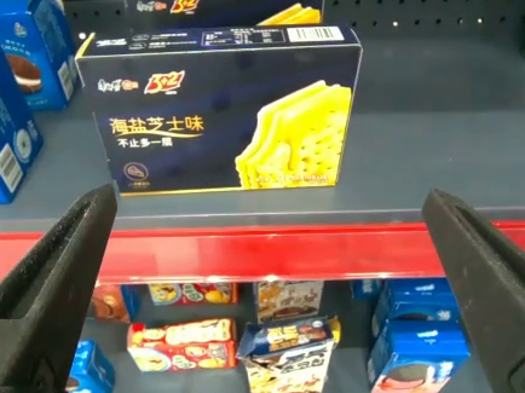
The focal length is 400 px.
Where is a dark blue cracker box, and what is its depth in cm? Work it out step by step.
Position in the image: (228, 115)
Edge pixels: (93, 113), (352, 102)
Apparent size = √((352 - 93)² + (113 - 102)²) = 259 px
True size ≈ 16.3 cm
Distance from the camera = focal length · true size / apparent size = 400 · 16.3 / 259 = 25.2 cm
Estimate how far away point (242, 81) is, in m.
0.23
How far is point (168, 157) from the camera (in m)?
0.28
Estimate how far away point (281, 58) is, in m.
0.23
